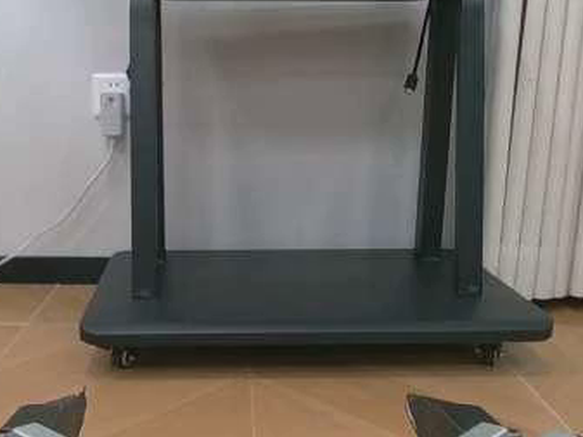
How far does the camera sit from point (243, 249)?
1.37 meters
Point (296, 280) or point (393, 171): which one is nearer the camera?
Point (296, 280)
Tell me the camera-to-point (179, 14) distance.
1.31 meters
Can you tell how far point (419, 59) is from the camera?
1.25 meters
